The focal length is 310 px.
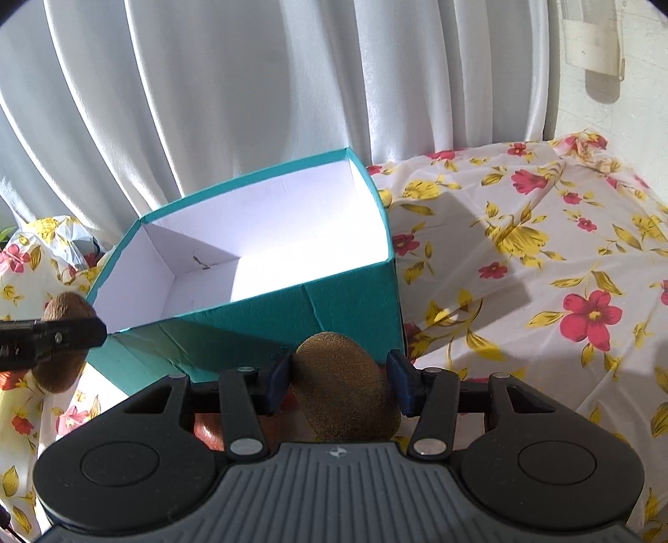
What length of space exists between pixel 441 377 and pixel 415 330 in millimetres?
177

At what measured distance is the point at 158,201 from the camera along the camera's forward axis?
1.546ft

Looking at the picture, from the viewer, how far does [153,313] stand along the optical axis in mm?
339

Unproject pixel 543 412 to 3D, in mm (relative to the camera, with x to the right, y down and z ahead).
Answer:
(55, 35, 65)

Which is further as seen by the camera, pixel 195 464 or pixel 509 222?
pixel 509 222

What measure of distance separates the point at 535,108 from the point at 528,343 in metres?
0.50

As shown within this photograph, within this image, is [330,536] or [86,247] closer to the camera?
[330,536]

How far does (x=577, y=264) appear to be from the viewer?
0.26 meters

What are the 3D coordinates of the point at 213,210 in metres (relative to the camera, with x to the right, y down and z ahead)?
(-0.151, -0.086, 0.350)

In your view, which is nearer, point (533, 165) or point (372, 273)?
point (372, 273)

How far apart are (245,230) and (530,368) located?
0.34 meters

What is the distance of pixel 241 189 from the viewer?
0.34 meters

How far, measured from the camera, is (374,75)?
15.99 inches

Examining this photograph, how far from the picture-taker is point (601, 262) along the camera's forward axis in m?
0.25

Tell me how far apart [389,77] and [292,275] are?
0.34 meters

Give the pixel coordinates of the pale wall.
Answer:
(617,117)

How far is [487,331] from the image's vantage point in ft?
0.79

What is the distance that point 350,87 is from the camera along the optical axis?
427 mm
